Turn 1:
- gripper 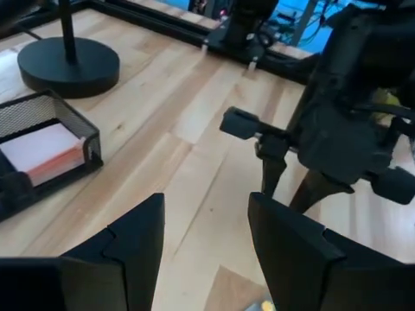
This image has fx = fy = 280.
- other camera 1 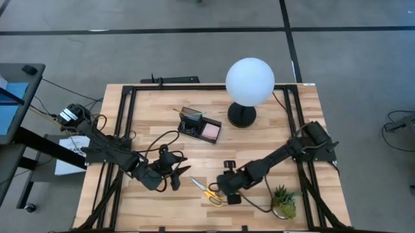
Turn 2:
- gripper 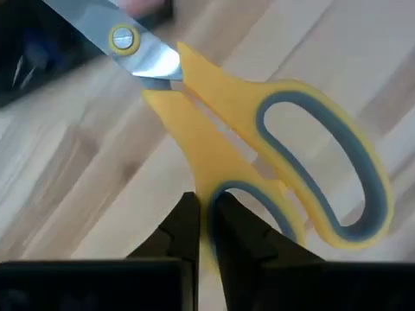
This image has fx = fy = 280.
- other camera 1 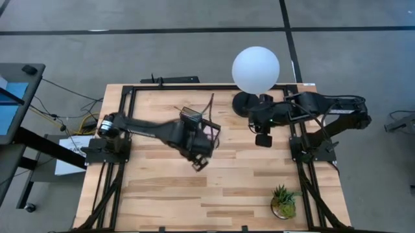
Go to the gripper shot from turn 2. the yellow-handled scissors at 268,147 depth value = 3.9 in
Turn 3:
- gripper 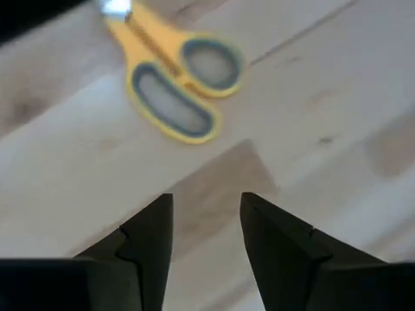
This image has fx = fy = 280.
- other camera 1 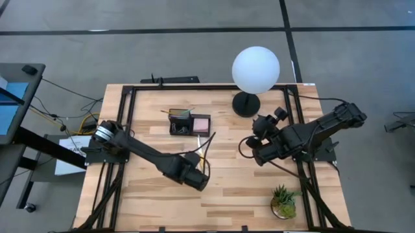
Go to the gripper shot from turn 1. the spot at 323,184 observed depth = 10.9 in
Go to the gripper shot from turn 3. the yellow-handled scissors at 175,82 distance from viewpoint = 7.5 in
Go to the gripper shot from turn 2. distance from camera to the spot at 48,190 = 11.1 in
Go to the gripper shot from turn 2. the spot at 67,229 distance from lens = 11.5 in
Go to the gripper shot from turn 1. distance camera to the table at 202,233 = 11.5 in
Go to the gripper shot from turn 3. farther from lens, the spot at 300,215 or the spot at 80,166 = the spot at 300,215
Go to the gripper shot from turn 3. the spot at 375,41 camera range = 8.6 in
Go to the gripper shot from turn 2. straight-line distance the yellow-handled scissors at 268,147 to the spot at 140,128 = 7.9 in
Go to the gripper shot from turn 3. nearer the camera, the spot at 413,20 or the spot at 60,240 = the spot at 60,240
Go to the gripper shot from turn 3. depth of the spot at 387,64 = 8.7 in
